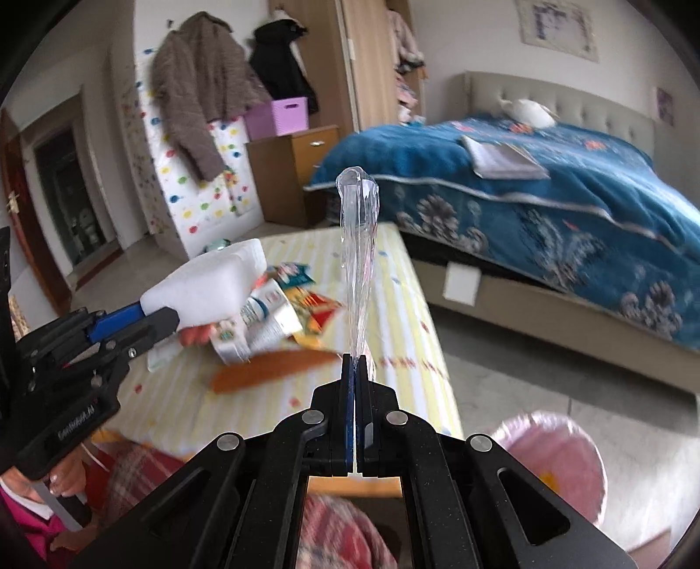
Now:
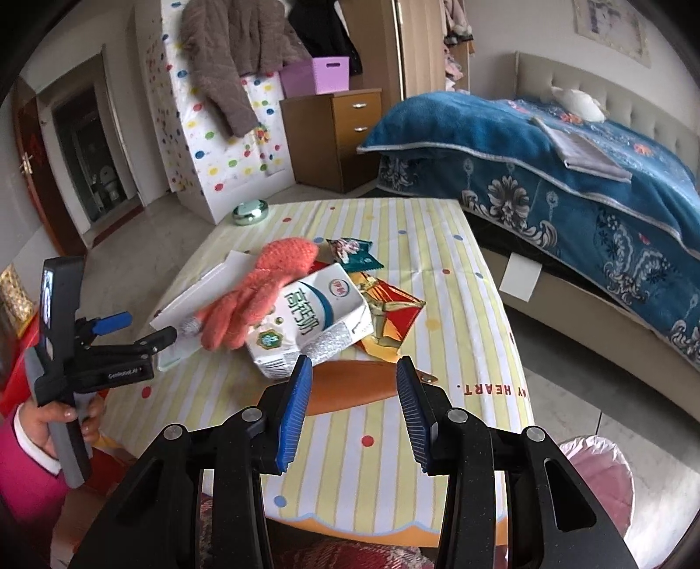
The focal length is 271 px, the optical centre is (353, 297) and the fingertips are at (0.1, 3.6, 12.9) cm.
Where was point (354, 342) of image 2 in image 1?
[287, 336]
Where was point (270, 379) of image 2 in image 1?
[227, 364]
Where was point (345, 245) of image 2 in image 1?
[285, 268]
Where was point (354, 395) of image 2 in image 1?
[285, 371]
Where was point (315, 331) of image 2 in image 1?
[257, 329]
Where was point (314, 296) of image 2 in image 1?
[257, 305]
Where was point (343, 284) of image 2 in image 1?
[276, 294]
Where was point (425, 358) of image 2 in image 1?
[340, 344]
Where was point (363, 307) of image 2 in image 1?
[290, 309]
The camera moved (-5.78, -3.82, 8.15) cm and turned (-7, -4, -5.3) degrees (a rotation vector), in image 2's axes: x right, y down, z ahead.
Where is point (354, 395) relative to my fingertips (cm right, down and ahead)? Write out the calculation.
In image 1: (285, 371)
Lens distortion: small
Without the rotation = (285, 371) rotated by (7, 4, 5.3) degrees = (301, 330)
Parallax in y = 330 − 395 = -65 px
Pixels from centre = 330 − 297 = 33 px
Depth = (focal length × move down − pixels from centre × move ahead) / parallax = (271 × (-3.82) − 33 × 8.15) / (-65) = (-1035.22 − 268.95) / (-65) = -1304.17 / (-65) = 20.1 cm
Right of the camera ≈ 0.1 cm
Down from the camera ≈ 7.6 cm
Offset = (right, down, depth) − fingertips = (0.1, 7.6, 20.1) − (0.1, 3.6, 12.9) = (0.0, 4.0, 7.2) cm
Would the fingertips close on that exact spot? no
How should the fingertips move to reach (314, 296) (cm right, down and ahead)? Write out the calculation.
In image 1: (257, 305)
Lens distortion: too large to triangulate
Estimated depth ≈ 23.1 cm
Right of the camera = (x − centre x) × depth / focal length = (314 − 353) × 23.1 / 271 = -3.3 cm
Down from the camera = (y − centre y) × depth / focal length = (296 − 297) × 23.1 / 271 = -0.1 cm
Offset = (right, down, depth) − fingertips = (-3.3, -0.1, 23.1) − (0.1, 3.6, 12.9) = (-3.4, -3.7, 10.2) cm
Would the fingertips close on that exact spot? no
